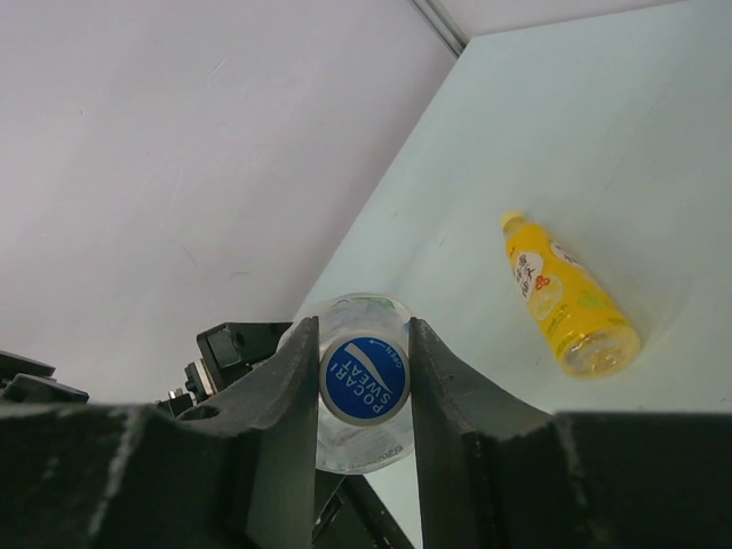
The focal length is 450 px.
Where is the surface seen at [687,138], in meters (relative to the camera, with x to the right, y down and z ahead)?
(0.324, -0.141, 0.452)

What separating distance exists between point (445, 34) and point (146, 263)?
27.44 inches

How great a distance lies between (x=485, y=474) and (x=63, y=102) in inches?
30.50

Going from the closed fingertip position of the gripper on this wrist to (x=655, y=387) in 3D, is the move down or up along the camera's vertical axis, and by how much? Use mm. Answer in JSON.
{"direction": "down", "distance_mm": 77}

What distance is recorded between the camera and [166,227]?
0.75m

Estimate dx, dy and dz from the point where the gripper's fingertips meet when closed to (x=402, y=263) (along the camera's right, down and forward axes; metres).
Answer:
(0.049, -0.038, 0.547)

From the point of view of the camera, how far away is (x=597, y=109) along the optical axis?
1.816 feet

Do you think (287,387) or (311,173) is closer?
(287,387)

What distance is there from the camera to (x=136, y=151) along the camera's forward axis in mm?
690

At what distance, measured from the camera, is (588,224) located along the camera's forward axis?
1.612 ft

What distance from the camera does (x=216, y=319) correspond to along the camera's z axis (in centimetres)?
84.7

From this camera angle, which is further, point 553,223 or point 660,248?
point 553,223

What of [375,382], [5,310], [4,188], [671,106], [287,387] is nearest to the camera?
[287,387]

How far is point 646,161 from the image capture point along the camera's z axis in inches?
18.65

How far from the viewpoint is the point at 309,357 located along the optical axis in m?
0.12

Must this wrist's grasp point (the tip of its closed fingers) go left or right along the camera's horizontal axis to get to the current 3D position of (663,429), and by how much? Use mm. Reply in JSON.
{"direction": "right", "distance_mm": 23}

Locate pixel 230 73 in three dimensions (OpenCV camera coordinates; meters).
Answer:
(-0.227, -0.329, 0.717)

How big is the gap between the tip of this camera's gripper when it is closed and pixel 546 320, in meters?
0.30

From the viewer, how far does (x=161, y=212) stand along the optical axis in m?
0.74

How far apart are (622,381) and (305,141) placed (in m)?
0.64

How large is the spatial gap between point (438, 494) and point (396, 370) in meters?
0.06

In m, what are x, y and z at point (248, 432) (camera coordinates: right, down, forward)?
(-0.017, 0.022, 0.063)

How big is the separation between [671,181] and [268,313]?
0.70m

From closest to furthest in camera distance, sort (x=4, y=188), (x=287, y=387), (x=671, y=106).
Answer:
(x=287, y=387), (x=671, y=106), (x=4, y=188)

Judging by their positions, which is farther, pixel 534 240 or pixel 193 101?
pixel 193 101

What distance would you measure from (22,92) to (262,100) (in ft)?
1.09

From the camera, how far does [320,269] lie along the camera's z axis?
3.013 feet
